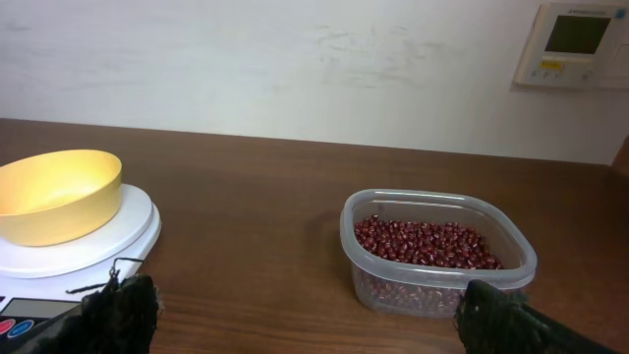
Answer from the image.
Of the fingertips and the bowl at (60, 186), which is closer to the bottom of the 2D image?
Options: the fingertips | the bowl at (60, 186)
the fingertips
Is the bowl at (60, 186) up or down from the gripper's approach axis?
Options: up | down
down
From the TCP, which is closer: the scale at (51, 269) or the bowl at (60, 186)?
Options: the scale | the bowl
the scale
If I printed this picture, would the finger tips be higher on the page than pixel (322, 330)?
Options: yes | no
yes
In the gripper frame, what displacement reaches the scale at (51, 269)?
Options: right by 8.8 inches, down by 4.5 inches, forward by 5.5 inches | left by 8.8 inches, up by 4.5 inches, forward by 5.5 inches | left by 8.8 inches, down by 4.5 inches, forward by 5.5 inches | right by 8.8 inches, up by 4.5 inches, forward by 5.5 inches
left by 8.8 inches, down by 4.5 inches, forward by 5.5 inches
